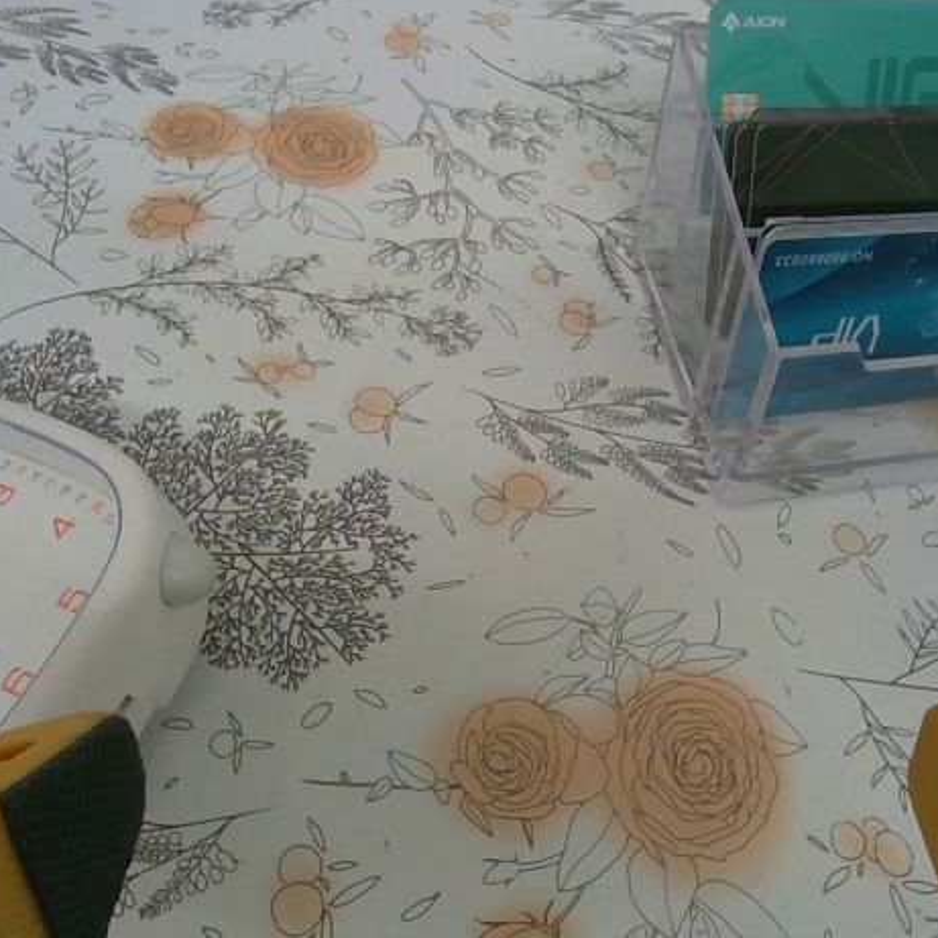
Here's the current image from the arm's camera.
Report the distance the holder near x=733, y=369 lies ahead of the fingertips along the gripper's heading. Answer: 12.6 cm.
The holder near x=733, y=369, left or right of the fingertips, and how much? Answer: Right: 5.5 cm.
